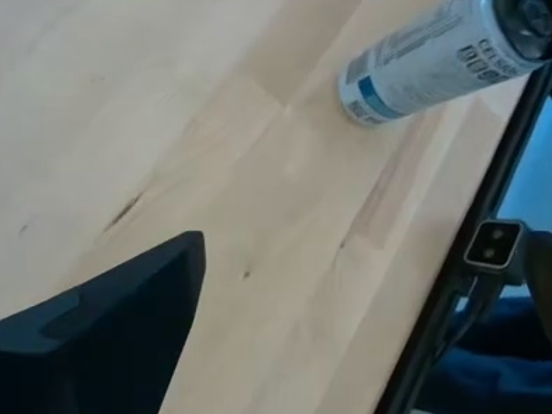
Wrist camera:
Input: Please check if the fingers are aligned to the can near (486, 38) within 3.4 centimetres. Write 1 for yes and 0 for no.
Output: 0
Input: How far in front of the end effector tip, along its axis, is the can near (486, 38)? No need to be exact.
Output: 5 inches
